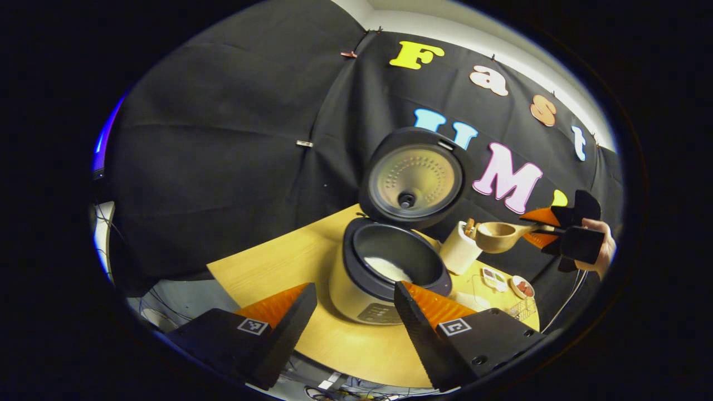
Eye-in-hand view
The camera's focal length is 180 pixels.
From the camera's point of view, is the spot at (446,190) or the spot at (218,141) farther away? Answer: spot at (218,141)
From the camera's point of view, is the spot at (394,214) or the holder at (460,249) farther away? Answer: holder at (460,249)
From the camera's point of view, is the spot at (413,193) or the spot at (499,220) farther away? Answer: spot at (499,220)
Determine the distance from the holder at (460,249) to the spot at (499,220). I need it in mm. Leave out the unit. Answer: 414
